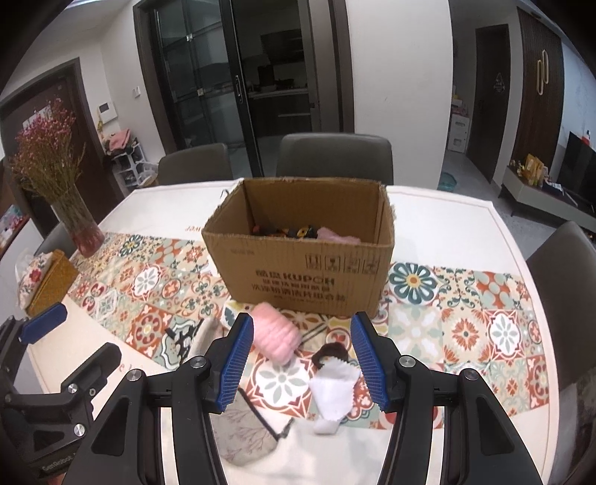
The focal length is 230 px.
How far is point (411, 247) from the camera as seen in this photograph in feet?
1.394

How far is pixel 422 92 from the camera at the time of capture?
91.9cm

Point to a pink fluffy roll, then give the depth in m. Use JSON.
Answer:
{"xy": [278, 334], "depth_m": 0.281}

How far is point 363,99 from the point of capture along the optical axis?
1.064m

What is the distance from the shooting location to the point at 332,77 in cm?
109.8

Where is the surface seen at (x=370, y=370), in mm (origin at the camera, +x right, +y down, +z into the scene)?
(29, 48, 86)

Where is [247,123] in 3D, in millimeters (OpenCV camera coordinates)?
(-391, -959, 1418)

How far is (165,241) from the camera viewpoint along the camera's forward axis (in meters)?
0.531

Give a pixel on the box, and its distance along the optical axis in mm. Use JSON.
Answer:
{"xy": [309, 272], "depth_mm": 273}

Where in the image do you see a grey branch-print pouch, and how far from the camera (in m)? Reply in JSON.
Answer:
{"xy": [246, 425], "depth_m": 0.228}

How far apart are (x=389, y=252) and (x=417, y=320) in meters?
0.165

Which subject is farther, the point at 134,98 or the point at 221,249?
the point at 134,98

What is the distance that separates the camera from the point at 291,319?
1.136ft

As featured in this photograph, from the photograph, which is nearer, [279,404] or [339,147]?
[279,404]

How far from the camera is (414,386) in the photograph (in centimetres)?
6.2

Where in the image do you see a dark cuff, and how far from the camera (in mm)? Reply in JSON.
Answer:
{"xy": [337, 350], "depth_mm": 291}

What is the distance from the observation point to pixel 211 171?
2.485 feet

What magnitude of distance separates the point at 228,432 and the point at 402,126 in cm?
151.4

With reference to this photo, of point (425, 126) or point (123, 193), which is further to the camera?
point (123, 193)

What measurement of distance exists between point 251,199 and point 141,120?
1.972m

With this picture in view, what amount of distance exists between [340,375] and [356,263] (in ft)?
0.481
